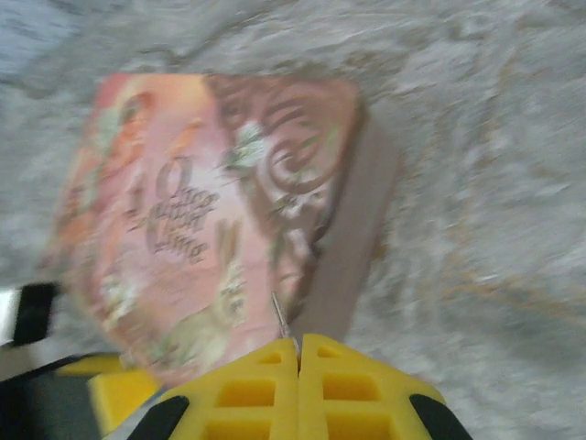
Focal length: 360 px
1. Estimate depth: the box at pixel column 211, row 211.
200 millimeters
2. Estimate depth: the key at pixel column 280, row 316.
165 millimeters
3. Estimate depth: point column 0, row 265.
531 millimeters
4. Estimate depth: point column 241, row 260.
181 millimeters
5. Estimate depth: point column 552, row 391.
173 millimeters
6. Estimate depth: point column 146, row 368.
201 millimeters
